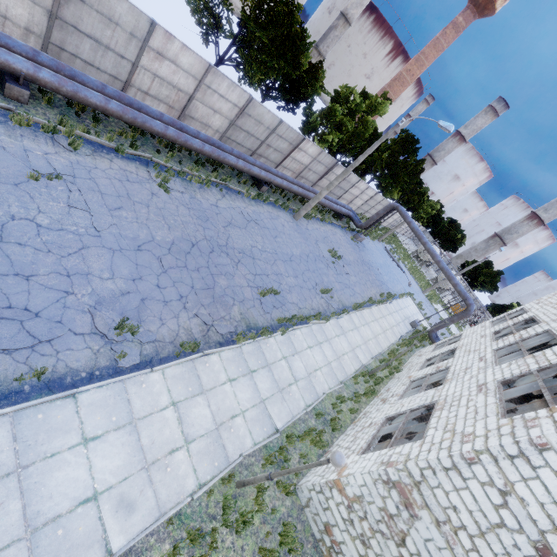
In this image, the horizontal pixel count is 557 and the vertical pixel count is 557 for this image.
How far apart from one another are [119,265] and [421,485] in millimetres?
9741

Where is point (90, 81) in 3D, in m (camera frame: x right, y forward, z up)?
(-6.99, 10.33, 7.31)

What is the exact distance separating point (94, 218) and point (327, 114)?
21594mm

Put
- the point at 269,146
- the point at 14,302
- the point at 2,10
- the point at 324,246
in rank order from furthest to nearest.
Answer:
the point at 324,246 > the point at 269,146 > the point at 2,10 > the point at 14,302

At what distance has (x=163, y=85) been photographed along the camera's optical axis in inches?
528

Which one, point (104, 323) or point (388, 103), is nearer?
point (104, 323)

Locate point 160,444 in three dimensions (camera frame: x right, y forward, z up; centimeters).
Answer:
(-278, 657, -391)

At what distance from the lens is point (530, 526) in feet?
17.2

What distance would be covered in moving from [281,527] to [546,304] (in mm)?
18039

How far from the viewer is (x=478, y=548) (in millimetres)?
5727

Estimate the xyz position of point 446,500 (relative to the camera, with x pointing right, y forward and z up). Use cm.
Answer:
(364, 605, -483)

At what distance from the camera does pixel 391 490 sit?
674 cm

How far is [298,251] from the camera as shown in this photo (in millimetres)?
17953

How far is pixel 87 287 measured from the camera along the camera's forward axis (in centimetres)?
739

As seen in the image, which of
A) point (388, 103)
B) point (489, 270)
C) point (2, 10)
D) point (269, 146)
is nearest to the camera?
point (2, 10)

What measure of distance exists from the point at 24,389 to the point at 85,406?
114cm

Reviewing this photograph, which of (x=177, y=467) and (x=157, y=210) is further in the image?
(x=157, y=210)

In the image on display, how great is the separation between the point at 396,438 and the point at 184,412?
6294mm

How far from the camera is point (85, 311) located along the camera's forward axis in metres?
7.04

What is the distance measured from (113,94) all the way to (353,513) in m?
16.3

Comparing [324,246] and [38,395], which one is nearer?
[38,395]

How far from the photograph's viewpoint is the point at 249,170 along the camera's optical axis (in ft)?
54.6

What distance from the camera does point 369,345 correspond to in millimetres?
17594
